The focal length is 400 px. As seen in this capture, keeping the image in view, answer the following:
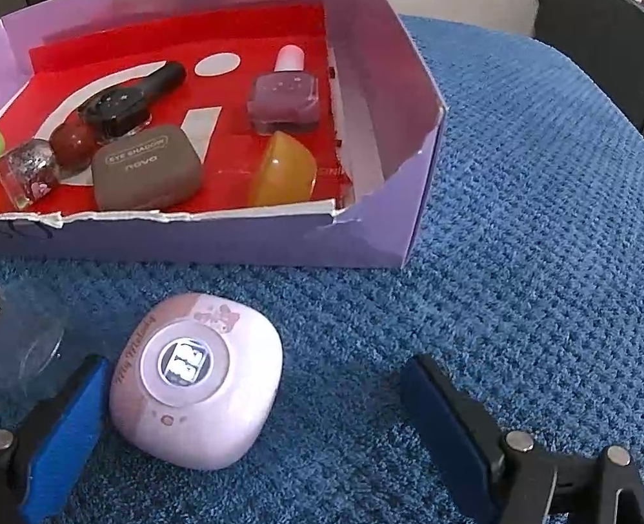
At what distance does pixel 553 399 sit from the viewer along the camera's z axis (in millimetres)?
117

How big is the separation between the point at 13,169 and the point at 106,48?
0.170m

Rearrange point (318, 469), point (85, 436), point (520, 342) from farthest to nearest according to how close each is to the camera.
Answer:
1. point (520, 342)
2. point (318, 469)
3. point (85, 436)

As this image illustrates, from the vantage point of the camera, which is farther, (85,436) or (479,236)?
(479,236)

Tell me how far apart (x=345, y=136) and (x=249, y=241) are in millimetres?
96

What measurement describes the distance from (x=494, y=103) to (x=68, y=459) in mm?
282

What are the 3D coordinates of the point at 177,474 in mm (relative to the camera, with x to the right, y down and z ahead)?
(-40, 63, 99)

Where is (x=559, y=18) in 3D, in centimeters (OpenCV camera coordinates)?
(86.5, -80.5, 99.1)

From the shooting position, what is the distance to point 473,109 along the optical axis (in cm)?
22.5

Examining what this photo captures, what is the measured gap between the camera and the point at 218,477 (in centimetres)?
10.0

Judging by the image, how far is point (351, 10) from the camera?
23.3cm

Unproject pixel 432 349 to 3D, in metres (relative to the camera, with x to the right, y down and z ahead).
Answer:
(0.038, 0.029, 0.129)

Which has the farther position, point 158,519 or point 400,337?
point 400,337

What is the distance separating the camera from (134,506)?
0.091 metres

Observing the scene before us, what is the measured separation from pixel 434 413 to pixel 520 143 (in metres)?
0.178

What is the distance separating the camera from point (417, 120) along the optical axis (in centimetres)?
11.6

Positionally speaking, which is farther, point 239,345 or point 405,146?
point 405,146

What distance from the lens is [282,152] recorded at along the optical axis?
0.132 m

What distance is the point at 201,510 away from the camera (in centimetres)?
9.3

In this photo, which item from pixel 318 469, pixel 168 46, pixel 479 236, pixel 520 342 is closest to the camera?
pixel 318 469

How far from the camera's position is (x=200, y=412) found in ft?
0.297

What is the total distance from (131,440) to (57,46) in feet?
1.049

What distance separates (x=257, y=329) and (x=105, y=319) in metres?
0.065
